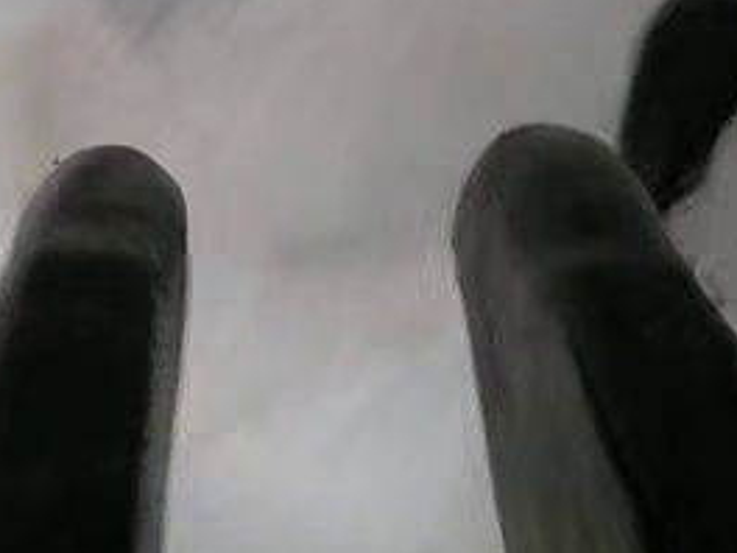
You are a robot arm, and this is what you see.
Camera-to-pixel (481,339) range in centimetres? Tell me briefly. The camera is 9.4 cm from pixel (481,339).
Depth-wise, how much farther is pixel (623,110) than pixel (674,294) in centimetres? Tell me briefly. 55.6 cm more distance.
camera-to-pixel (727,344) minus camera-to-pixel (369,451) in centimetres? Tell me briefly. Close to -60.2 cm.
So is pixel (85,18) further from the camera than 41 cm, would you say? yes
